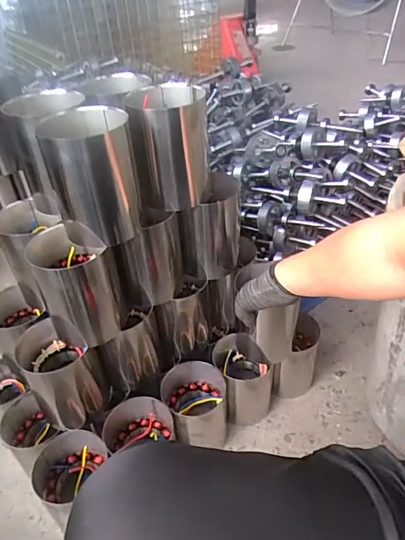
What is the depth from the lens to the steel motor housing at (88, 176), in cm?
60.2
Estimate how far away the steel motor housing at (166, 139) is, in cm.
67.2
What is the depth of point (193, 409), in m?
0.776
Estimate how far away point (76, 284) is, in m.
0.614
